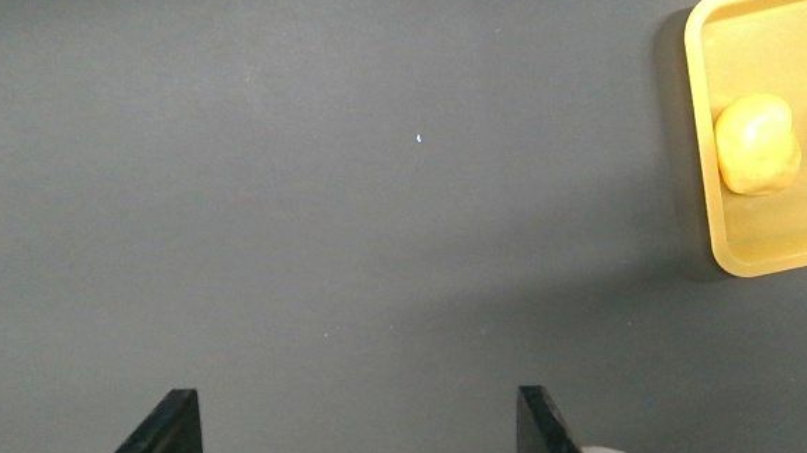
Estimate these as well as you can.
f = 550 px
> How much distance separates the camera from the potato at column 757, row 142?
46 cm
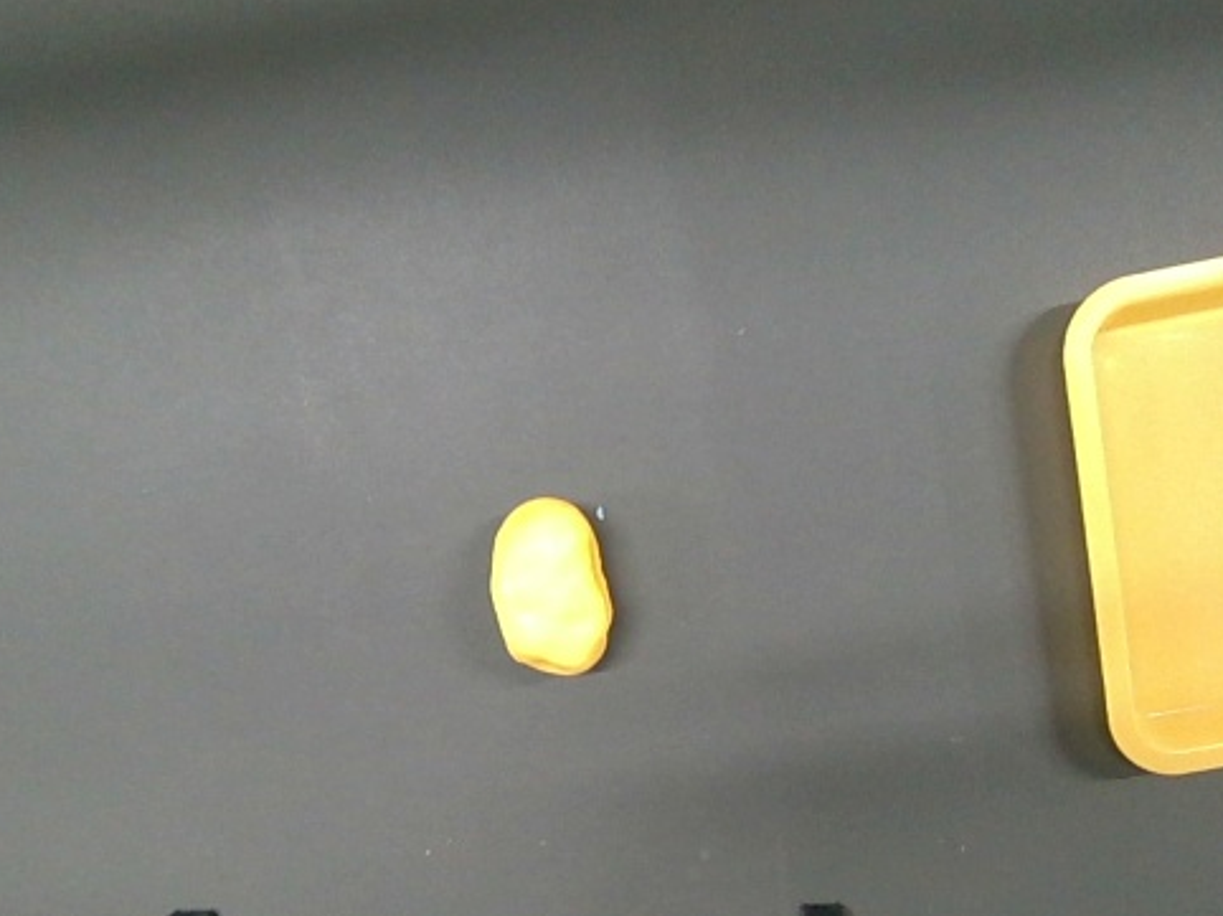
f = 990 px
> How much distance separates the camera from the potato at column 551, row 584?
49 cm
